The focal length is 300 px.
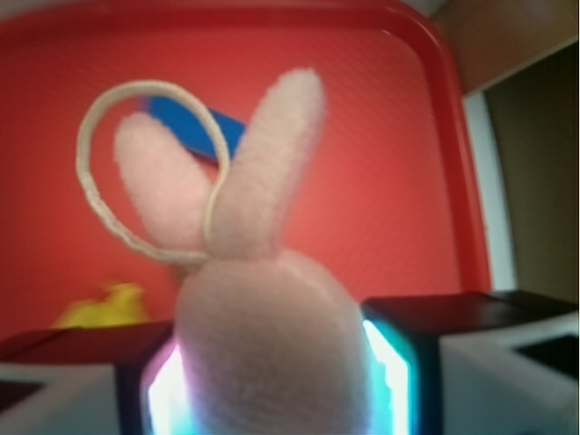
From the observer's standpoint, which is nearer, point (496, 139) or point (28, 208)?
point (28, 208)

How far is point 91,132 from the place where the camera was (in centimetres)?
18.1

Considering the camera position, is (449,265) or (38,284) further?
(449,265)

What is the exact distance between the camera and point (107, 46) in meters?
0.183

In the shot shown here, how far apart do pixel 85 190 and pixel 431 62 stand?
26.2 cm

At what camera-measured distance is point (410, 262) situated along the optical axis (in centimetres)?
22.7

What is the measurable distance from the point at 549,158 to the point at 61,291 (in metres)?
0.348

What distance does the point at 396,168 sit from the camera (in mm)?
225

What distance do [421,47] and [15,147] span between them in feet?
0.963

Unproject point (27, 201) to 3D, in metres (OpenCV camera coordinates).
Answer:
(-0.154, -0.013, 0.175)

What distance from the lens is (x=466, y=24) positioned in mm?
195

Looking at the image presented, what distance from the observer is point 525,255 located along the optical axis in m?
0.233

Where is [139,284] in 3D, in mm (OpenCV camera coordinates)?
(-87, 40, 189)

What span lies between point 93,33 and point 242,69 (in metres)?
0.099

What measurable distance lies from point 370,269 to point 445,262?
66 mm

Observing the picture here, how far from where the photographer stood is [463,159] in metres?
0.213

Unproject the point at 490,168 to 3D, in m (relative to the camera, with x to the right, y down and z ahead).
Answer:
(0.183, -0.046, 0.243)

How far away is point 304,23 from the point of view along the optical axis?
0.209 metres

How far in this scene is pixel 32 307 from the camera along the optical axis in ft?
0.575

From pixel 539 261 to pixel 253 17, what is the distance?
28.6 cm

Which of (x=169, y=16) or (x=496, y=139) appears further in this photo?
(x=496, y=139)
